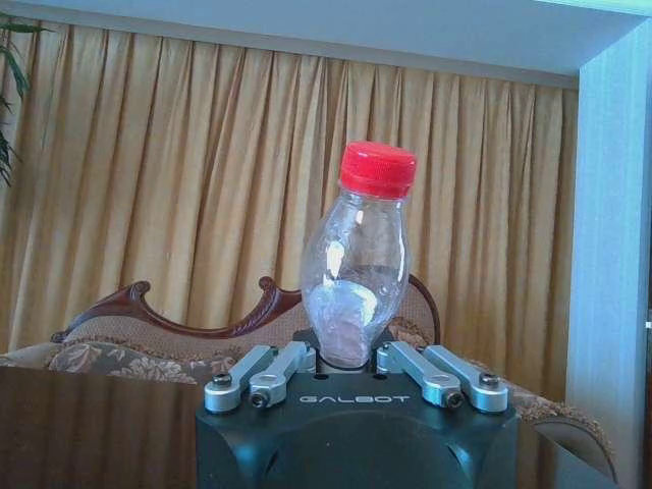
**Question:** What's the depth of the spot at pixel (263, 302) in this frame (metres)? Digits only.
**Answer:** 1.810

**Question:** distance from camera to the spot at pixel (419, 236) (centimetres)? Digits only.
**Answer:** 243.2

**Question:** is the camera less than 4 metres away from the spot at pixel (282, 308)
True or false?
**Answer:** True.

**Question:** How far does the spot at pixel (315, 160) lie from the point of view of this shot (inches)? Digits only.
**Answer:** 94.2

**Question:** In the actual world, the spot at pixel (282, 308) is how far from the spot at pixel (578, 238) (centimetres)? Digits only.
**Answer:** 149.9

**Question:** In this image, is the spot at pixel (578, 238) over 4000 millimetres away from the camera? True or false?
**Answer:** False.

